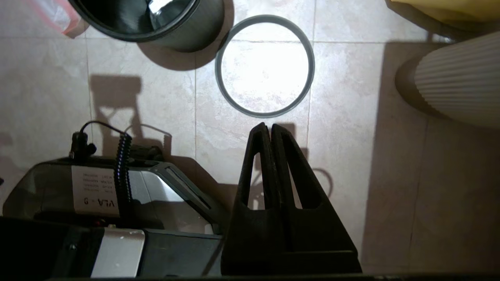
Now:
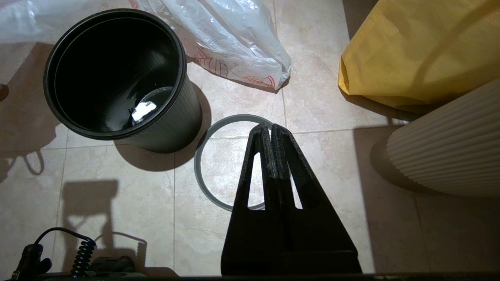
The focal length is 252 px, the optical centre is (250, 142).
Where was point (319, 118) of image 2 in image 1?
[352, 26]
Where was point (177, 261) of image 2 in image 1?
[198, 153]
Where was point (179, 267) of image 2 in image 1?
[200, 158]
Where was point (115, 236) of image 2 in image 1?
[143, 128]
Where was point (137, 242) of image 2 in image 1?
[163, 134]
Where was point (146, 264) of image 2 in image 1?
[172, 153]
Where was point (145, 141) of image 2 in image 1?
[167, 42]
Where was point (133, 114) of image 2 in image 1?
[150, 5]
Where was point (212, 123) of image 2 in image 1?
[235, 23]
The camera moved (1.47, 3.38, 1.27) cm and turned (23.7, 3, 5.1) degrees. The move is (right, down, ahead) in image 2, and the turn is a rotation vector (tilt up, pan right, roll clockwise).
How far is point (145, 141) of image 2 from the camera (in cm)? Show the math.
Match in image 1: (167, 42)
Lens distortion: small
Corrected for the turn = (167, 42) rotated by (-23.7, -3, -5.1) degrees = (154, 158)
Shift in y = 158 - 141 = 17 px
Pixels from centre = 158 - 142 = 16 px
Depth = (focal length * move down - pixels from centre * move ahead) / shift = (252 * 3.38 - 16 * 1.27) / 17 = (851.76 - 20.32) / 17 = 831.44 / 17 = 48.9 cm
